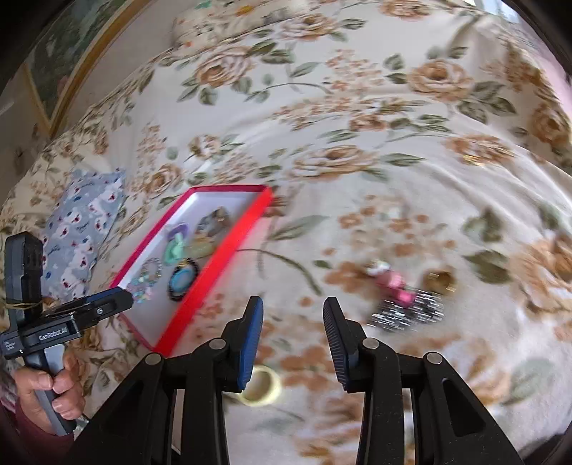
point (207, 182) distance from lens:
50.5 centimetres.
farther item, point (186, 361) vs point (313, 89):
Point (313, 89).
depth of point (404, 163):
27.6 centimetres.
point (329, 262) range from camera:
22.2 centimetres.
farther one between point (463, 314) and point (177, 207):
Point (177, 207).
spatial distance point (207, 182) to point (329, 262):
41.2 centimetres.
